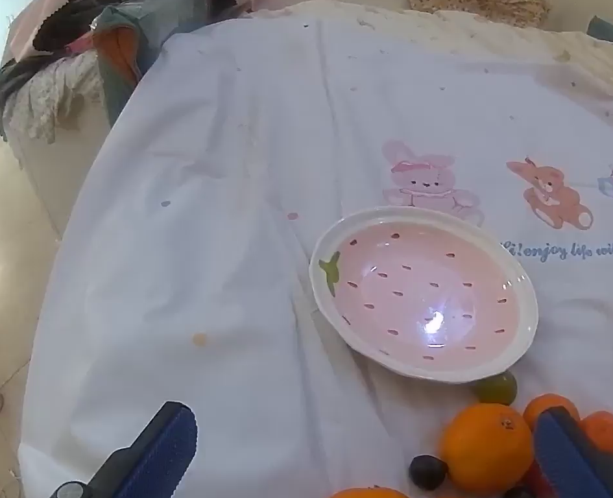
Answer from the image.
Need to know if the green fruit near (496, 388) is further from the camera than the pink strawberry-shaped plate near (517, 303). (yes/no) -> No
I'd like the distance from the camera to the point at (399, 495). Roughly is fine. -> 18cm
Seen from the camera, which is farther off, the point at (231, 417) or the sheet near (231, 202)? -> The sheet near (231, 202)
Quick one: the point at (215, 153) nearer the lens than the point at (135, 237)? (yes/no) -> No
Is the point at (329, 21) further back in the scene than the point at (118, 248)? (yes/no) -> Yes
